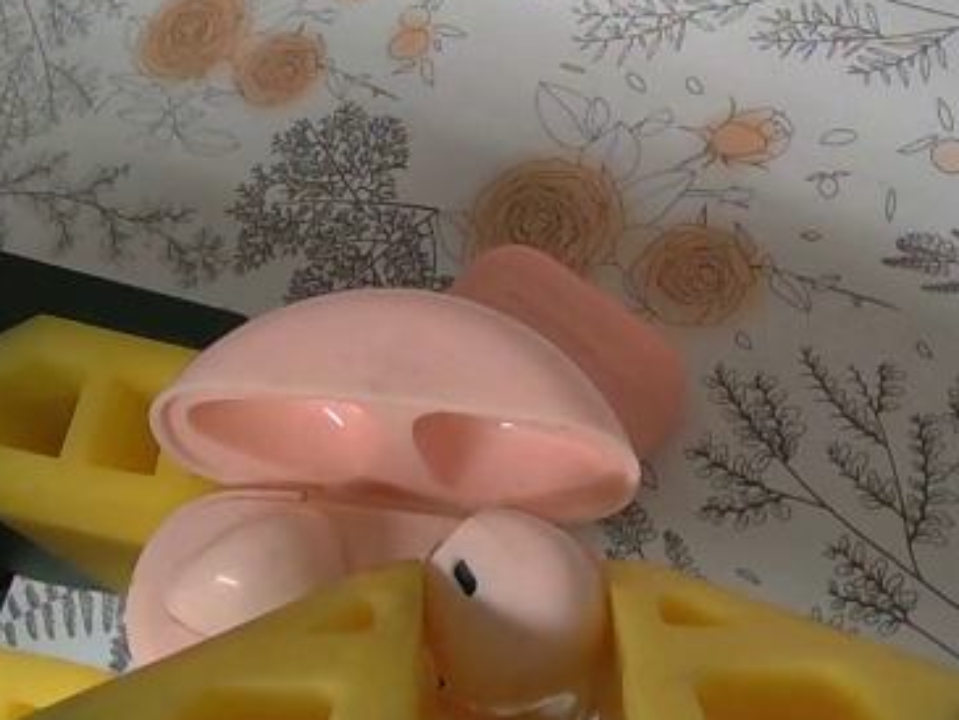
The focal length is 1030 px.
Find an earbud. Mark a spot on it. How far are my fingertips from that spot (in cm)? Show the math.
Where the fingertips would meet: pixel (517, 613), depth ≈ 9.3 cm
Earbud: pixel (516, 592), depth ≈ 8.3 cm
Ahead = object depth - fingertip depth = 8.3 - 9.3 = -1.0 cm
Right of the fingertips ≈ 0.0 cm
Down from the fingertips ≈ -0.6 cm
Distance = sqrt(ahead^2 + right^2 + down^2) = sqrt((-1.0)^2 + 0.0^2 + (-0.6)^2) = 1.2 cm
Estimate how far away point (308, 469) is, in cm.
10.3
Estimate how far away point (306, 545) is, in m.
0.096
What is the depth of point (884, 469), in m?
0.208
